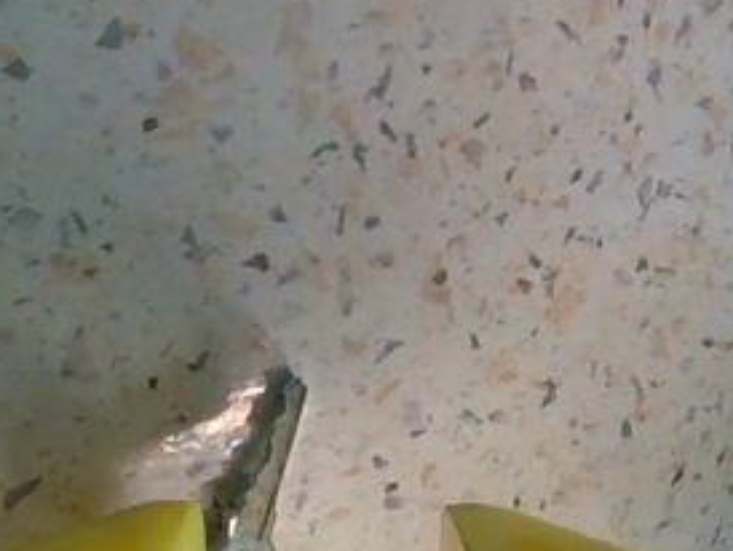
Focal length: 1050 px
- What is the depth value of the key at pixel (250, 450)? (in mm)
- 108 millimeters
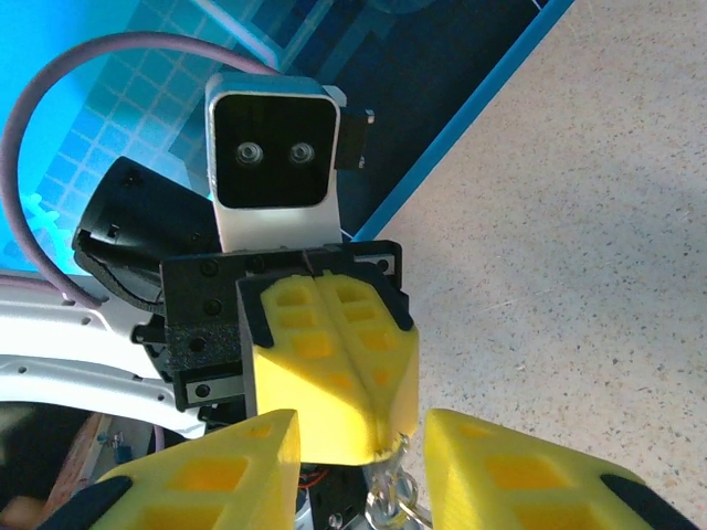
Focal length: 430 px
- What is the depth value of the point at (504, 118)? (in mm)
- 532 millimeters
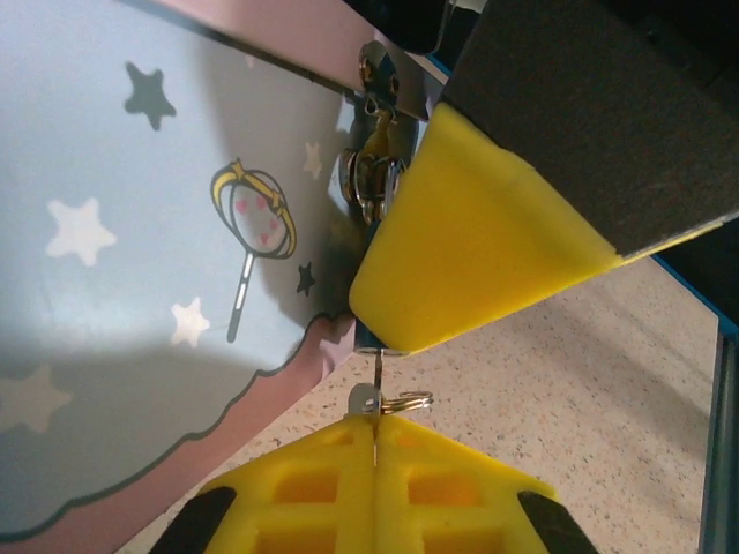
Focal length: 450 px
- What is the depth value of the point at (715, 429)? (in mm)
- 372 millimeters
